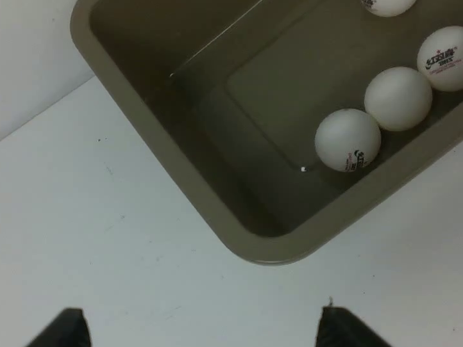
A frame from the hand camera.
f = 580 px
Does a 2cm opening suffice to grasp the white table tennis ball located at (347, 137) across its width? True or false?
false

